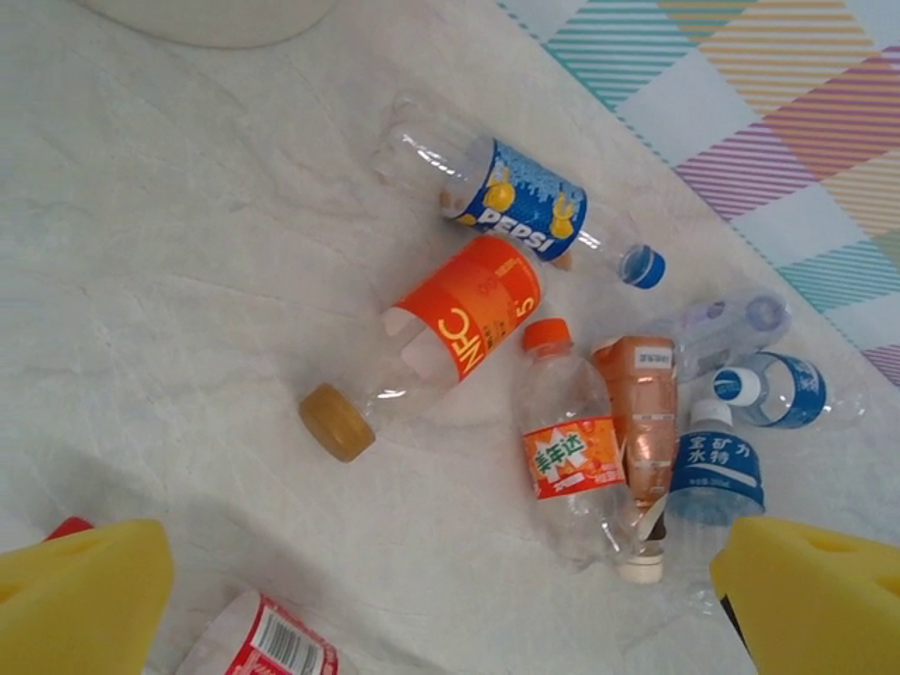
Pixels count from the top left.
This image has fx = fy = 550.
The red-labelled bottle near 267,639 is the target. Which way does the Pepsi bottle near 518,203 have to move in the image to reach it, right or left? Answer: Left
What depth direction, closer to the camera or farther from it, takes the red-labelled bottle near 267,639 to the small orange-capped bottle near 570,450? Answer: Farther
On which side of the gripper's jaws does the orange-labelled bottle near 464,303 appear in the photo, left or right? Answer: Right
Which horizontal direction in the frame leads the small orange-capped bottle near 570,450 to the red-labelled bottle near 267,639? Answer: Left
